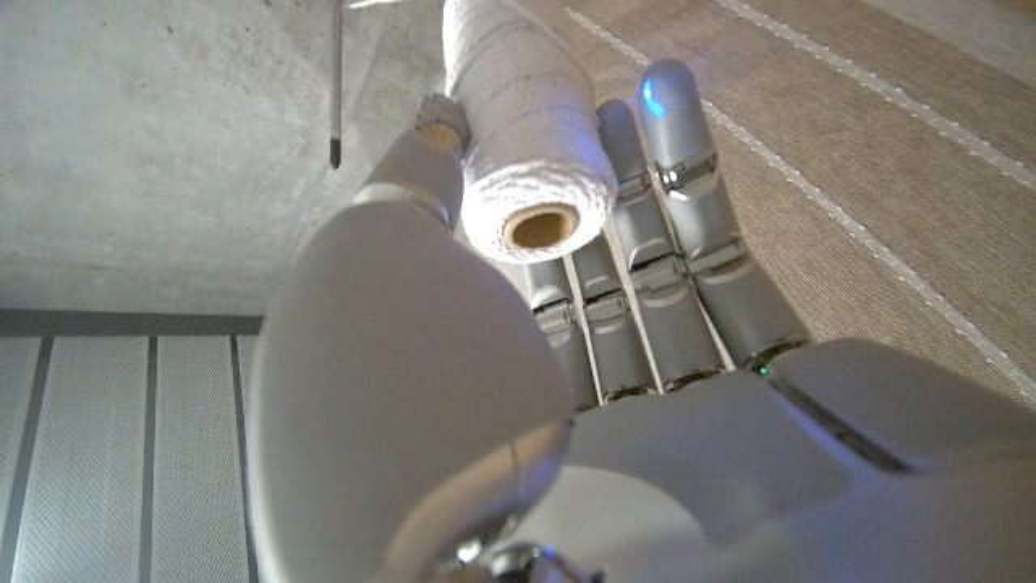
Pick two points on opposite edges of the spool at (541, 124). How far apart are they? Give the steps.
Actual span ~ 4.1 cm
Opposite edges: (469, 134), (596, 118)
Span in the image = sqrt((596 - 469)**2 + (134 - 118)**2) = 128 px
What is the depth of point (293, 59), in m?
0.806
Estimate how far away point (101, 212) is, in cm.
84.1
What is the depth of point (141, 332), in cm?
100.5
